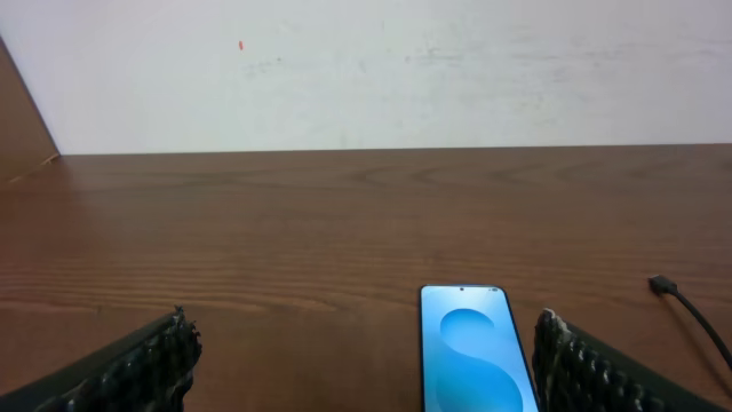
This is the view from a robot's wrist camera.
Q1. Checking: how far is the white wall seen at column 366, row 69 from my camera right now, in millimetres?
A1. 554

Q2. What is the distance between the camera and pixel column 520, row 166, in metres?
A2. 0.55

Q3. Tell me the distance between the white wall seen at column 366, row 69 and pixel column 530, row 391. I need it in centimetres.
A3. 46

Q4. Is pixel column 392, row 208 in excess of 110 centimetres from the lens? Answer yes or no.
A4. No

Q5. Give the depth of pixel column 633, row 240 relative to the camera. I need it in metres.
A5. 0.39

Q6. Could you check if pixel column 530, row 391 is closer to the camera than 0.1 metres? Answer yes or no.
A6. No

